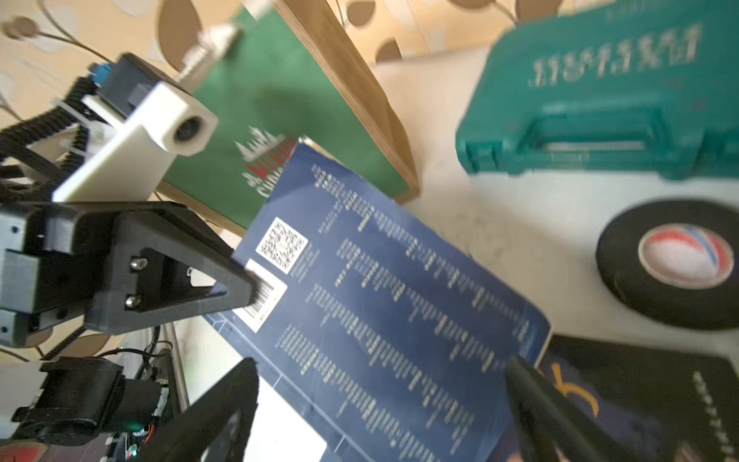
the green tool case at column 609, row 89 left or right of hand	right
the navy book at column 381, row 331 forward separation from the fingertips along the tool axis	2 in
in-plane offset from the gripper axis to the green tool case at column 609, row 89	right 8 in, up 3 in
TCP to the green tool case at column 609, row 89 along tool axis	8 in
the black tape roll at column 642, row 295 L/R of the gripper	right
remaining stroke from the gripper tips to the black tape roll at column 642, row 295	3 in
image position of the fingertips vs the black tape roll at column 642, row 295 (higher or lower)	lower
